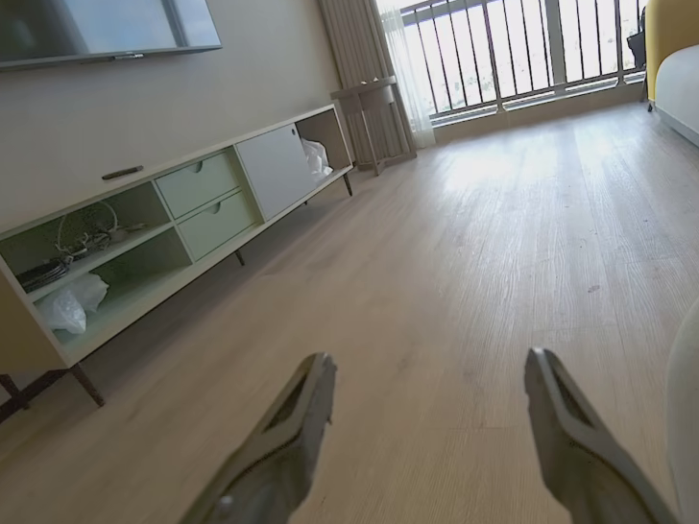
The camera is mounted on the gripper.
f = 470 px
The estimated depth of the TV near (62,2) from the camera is 5.4 ft.
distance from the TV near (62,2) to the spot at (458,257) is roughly 4.8 ft
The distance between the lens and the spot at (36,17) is 5.2 ft.
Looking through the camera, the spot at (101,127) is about 5.9 ft away.
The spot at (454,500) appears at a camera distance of 2.2 ft.
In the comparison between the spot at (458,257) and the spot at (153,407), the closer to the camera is the spot at (153,407).
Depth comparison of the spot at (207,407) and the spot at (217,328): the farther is the spot at (217,328).
